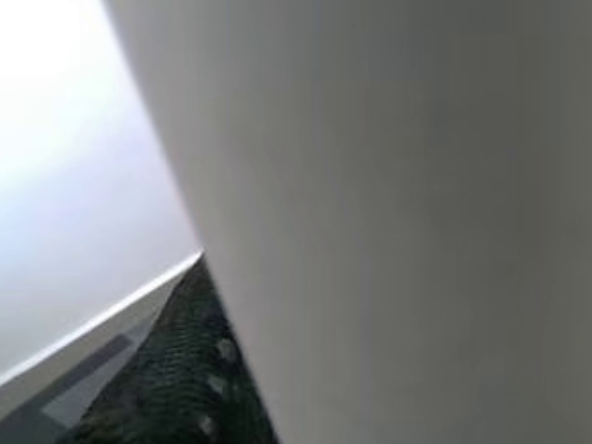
Question: How far into the scene is the surface at [502, 43], counting from the camera?
Answer: Roughly 4.3cm.

Question: What's the depth to the surface at [500, 380]?
Answer: Roughly 5.1cm.

Question: How far off is the surface at [335, 116] from whoever took this picture?
Answer: Roughly 4.7cm.

